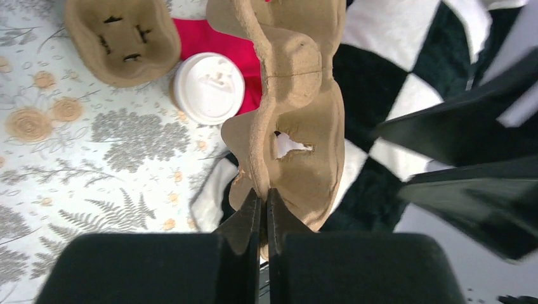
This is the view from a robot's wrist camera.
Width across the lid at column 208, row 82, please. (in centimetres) 9 centimetres
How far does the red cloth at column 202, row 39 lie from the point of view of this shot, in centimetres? About 41 centimetres.
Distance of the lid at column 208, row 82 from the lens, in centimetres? It's 33 centimetres away.
